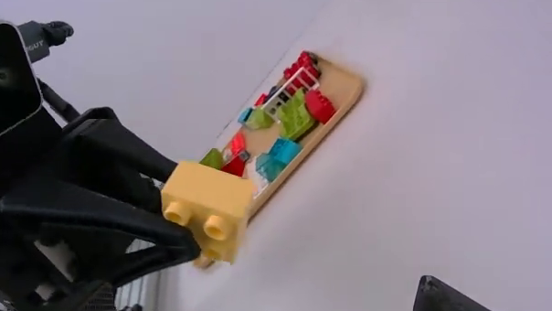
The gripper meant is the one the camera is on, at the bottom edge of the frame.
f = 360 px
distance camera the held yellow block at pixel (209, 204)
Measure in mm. 132
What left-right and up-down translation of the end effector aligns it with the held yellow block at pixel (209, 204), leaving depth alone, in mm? left: 20 and up: 3
